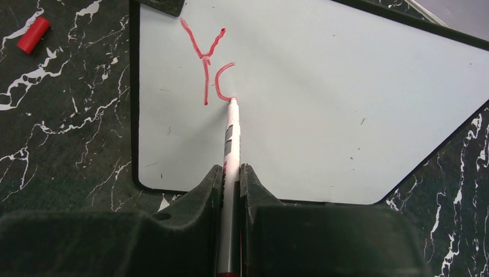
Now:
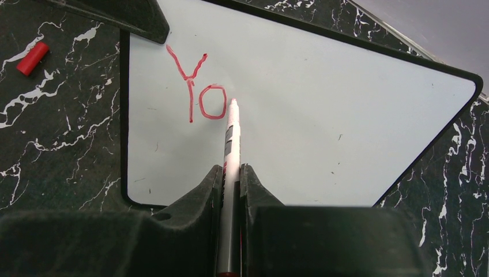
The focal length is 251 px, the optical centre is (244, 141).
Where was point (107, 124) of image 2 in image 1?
[115, 106]
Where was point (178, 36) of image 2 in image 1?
[194, 8]
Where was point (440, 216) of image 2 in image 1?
[455, 202]
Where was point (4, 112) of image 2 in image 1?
[7, 93]
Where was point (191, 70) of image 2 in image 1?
[207, 47]
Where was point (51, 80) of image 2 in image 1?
[54, 59]
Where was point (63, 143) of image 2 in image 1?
[70, 126]
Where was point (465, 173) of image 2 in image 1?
[483, 158]
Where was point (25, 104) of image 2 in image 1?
[29, 84]
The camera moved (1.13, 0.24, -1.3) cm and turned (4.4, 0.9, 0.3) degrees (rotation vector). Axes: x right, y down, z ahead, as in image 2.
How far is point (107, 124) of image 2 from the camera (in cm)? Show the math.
Same point in image 1: (115, 106)
Lens distortion: small
Without the rotation = (115, 106) rotated by (-4.4, -0.9, -0.3) degrees = (111, 126)
Parallax in x = 111 - 107 = 4 px, too small to triangulate
Depth by eye ≈ 29.1 cm
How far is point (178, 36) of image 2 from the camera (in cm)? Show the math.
Same point in image 1: (194, 8)
Lens distortion: small
Without the rotation = (194, 8) rotated by (-4.4, -0.9, -0.3) degrees = (191, 32)
Parallax in x = 191 - 178 = 13 px
Pixels from centre = 191 - 244 = -53 px
Depth = (focal length × move right - pixels from centre × move ahead) / parallax = (251 × 1.13 - (-53) × (-1.3)) / 13 = (283.63 - 68.9) / 13 = 214.73 / 13 = 16.5 cm
